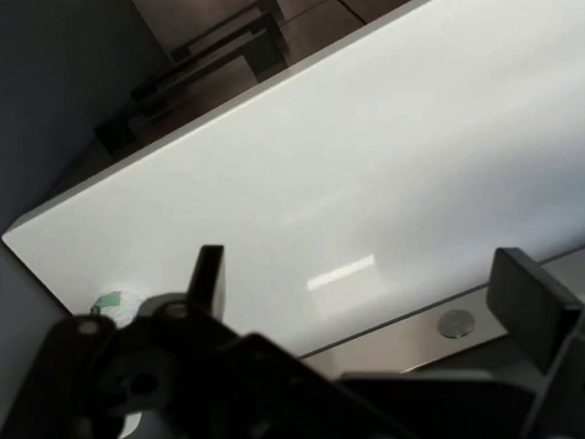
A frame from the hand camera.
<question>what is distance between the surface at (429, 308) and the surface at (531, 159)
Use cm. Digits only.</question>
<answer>17.4</answer>
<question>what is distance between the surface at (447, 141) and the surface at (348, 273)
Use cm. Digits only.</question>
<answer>15.7</answer>
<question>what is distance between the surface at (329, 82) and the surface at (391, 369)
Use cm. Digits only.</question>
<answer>26.5</answer>
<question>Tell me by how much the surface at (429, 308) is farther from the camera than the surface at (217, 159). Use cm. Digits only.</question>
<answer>8.3</answer>
